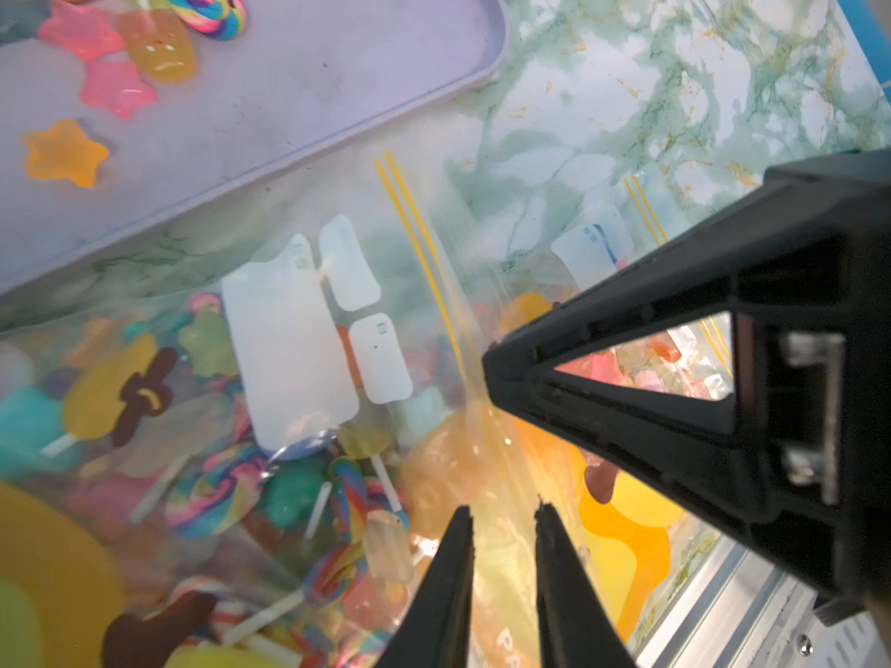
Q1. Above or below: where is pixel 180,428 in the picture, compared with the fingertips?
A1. above

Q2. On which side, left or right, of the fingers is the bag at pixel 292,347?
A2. left

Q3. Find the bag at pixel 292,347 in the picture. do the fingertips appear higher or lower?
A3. lower

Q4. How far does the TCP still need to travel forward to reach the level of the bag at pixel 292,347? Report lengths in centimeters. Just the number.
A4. 4.3

